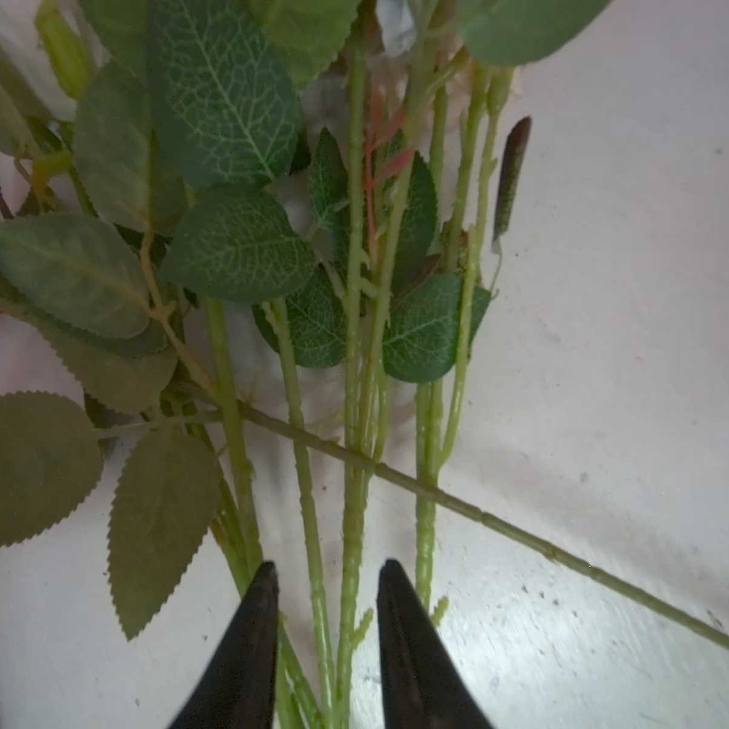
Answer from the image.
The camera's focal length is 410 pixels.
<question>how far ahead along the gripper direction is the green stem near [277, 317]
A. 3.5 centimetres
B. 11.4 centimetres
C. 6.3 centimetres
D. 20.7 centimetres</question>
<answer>C</answer>
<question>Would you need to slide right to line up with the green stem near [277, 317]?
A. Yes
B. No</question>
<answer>B</answer>
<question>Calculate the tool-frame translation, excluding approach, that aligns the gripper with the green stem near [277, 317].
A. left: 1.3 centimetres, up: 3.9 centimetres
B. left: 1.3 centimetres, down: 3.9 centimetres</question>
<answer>A</answer>
